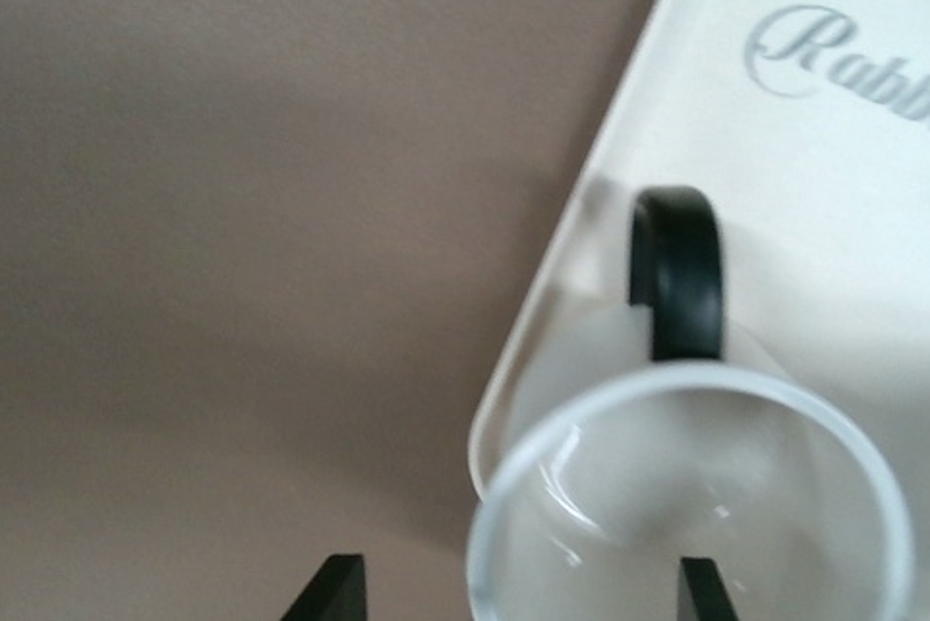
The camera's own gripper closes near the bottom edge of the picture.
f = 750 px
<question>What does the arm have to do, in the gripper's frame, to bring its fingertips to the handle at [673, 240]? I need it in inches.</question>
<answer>right 1.3 / up 3.2 / forward 0.0</answer>
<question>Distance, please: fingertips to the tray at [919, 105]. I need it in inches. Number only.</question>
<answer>7.1</answer>
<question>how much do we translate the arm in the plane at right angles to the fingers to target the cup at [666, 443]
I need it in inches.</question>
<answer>right 1.7 / up 0.7</answer>
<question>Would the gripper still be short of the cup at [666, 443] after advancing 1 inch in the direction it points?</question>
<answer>yes</answer>
